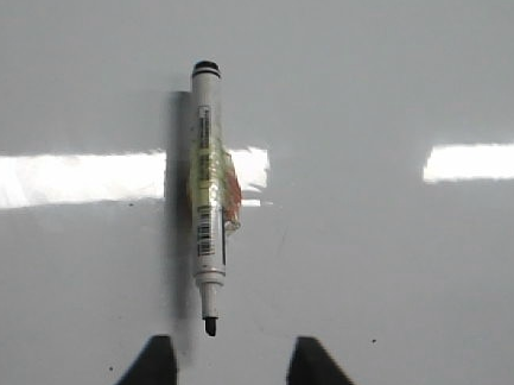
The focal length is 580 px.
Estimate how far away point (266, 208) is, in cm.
29.7
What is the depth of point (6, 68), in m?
0.26
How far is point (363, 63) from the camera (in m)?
0.36
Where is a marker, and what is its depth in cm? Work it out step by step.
Pixel: (209, 161)
Edge pixels: (206, 333), (212, 62)
Apparent size = √((212 − 206)² + (333 − 62)²) = 271 px
True size ≈ 12.9 cm
Distance from the camera = focal length × true size ÷ apparent size = 580 × 12.9 ÷ 271 = 27.6 cm
